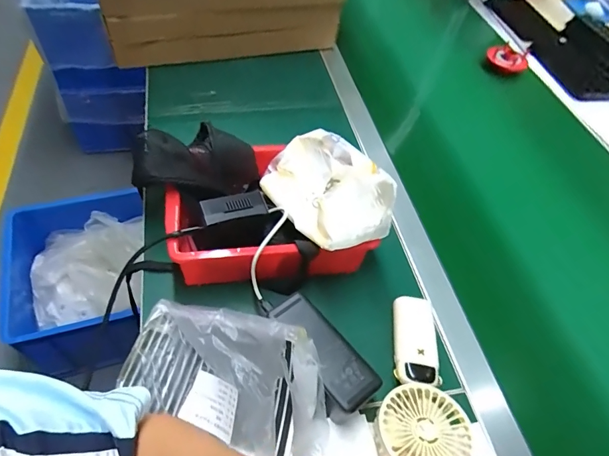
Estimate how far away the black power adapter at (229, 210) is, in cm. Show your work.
Edges: (202, 213), (265, 201)
True size ≈ 7.0 cm
Size in the image = √((265 - 202)² + (213 - 201)²) = 64 px
Focal length ≈ 390 px
Depth = focal length · true size / size in the image = 390 · 7.0 / 64 = 42.7 cm
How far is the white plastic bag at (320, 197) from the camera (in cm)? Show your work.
Edges: (282, 150), (386, 236)
True size ≈ 15.5 cm
Size in the image = √((386 - 282)² + (236 - 150)²) = 135 px
Depth = focal length · true size / size in the image = 390 · 15.5 / 135 = 44.8 cm
